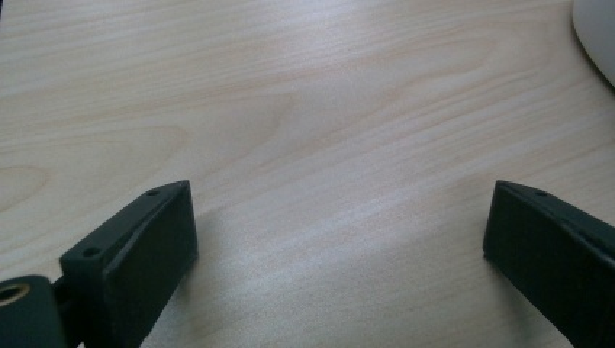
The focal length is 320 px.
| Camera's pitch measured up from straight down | 27° |
